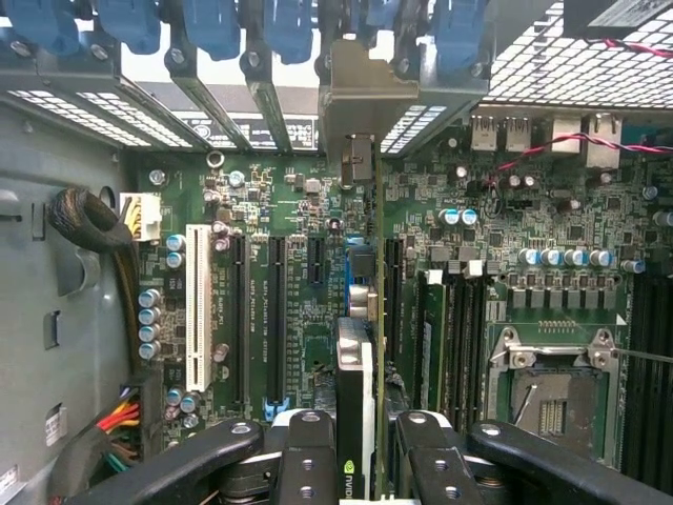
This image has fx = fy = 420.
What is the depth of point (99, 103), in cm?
13.4
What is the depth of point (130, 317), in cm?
21.7
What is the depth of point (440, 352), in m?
0.199
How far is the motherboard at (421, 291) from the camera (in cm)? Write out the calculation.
Real size ≈ 27.5 cm
Endpoints: (141, 278), (633, 302)
Size in the image = √((633 - 141)² + (302 - 278)²) = 493 px
Depth = focal length · real size / size in the image = 420 · 27.5 / 493 = 23.4 cm
